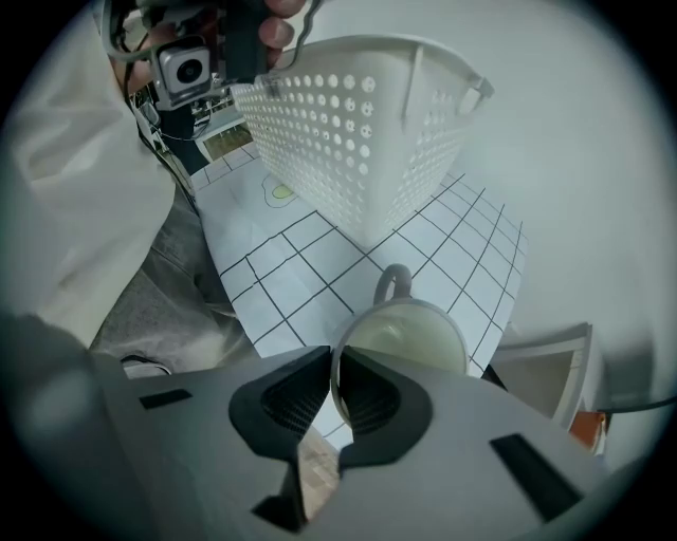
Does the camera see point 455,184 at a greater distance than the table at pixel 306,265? Yes.
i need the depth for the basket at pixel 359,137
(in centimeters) Approx. 10.0 cm.
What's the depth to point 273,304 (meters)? Approx. 0.194 m.
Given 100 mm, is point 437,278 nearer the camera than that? No.
